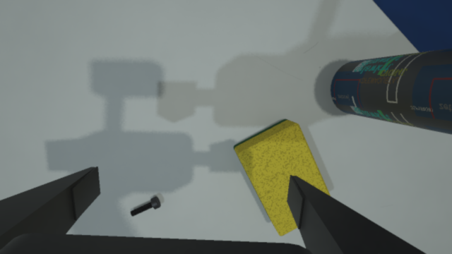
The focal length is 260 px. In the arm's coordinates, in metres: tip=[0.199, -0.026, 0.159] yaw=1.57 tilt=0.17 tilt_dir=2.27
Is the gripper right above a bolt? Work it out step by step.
Bolt: at (152, 203)
Spot straight below the gripper: (192, 142)
Error right in the picture ~ -0.036 m
Error up in the picture ~ -0.057 m
Picture right, in the arm's axes = (cos(yaw), sin(yaw)) = (cos(1.57), sin(1.57)) = (0.001, 1.000)
Picture up, in the arm's axes = (-sin(yaw), cos(yaw)) = (-1.000, 0.001)
Move = error right * picture right + error up * picture up = -0.036 * (0.001, 1.000) + (-0.057) * (-1.000, 0.001) = (0.057, -0.036) m
New position = tip + move = (0.199, -0.026) + (0.057, -0.036) = (0.256, -0.062) m
Length of the move = sqrt(0.057**2 + (-0.036)**2) = 0.067 m
Lined up (within 0.02 m)? 0.067 >= 0.02, so no
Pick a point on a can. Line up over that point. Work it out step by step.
Can: at (398, 89)
Spot straight below the gripper: (192, 142)
Error right in the picture ~ 0.134 m
Error up in the picture ~ 0.059 m
Picture right, in the arm's axes = (cos(yaw), sin(yaw)) = (cos(1.57), sin(1.57)) = (0.001, 1.000)
Picture up, in the arm's axes = (-sin(yaw), cos(yaw)) = (-1.000, 0.001)
Move = error right * picture right + error up * picture up = 0.134 * (0.001, 1.000) + 0.059 * (-1.000, 0.001) = (-0.059, 0.134) m
New position = tip + move = (0.199, -0.026) + (-0.059, 0.134) = (0.140, 0.108) m
Length of the move = sqrt((-0.059)**2 + 0.134**2) = 0.146 m
Lined up before moving (within 0.02 m)? 0.146 >= 0.02, so no
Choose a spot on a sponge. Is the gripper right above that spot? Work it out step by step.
Sponge: at (275, 166)
Spot straight below the gripper: (192, 142)
Error right in the picture ~ 0.074 m
Error up in the picture ~ -0.014 m
Picture right, in the arm's axes = (cos(yaw), sin(yaw)) = (cos(1.57), sin(1.57)) = (0.001, 1.000)
Picture up, in the arm's axes = (-sin(yaw), cos(yaw)) = (-1.000, 0.001)
Move = error right * picture right + error up * picture up = 0.074 * (0.001, 1.000) + (-0.014) * (-1.000, 0.001) = (0.014, 0.074) m
New position = tip + move = (0.199, -0.026) + (0.014, 0.074) = (0.213, 0.048) m
Length of the move = sqrt(0.014**2 + 0.074**2) = 0.075 m
Lined up (within 0.02 m)? 0.075 >= 0.02, so no
